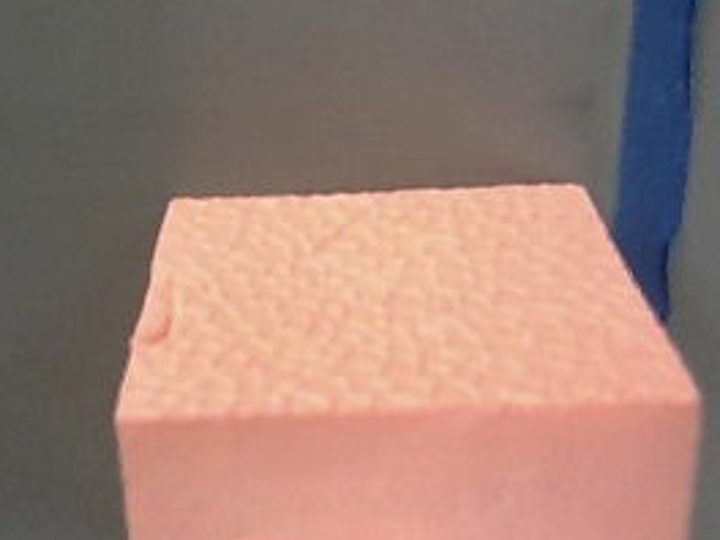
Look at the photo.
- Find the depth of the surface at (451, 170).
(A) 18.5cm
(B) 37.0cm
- A
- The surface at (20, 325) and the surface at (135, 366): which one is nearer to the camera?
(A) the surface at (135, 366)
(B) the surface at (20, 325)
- A
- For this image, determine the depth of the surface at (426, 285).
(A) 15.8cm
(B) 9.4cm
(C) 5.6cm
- A
